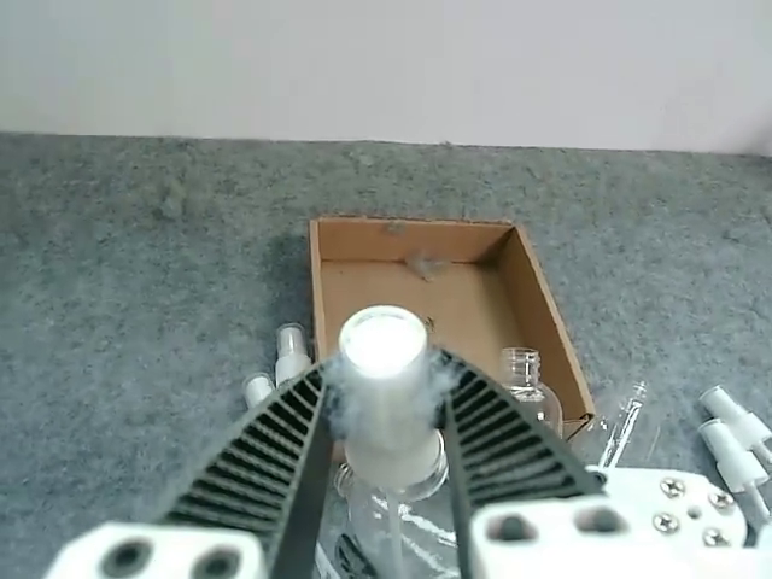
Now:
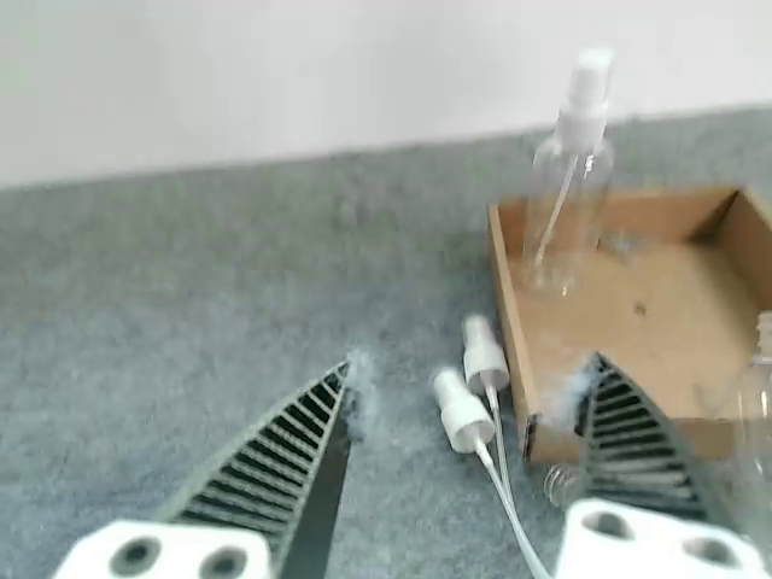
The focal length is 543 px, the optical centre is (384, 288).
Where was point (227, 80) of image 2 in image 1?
out of view
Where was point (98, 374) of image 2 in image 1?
out of view
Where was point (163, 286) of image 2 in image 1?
out of view
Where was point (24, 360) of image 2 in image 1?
out of view
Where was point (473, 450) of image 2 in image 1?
hidden
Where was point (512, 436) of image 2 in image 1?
hidden
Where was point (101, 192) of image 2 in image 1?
out of view
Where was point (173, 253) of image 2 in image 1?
out of view
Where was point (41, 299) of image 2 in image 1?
out of view
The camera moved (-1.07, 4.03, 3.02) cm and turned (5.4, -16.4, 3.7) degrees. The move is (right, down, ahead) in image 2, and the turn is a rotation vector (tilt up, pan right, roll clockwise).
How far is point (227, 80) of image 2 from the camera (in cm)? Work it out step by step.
In image 1: out of view, so can't triangulate
Depth ≈ 42.3 cm
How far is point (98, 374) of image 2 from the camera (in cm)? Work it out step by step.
In image 1: out of view, so can't triangulate
Depth ≈ 32.3 cm
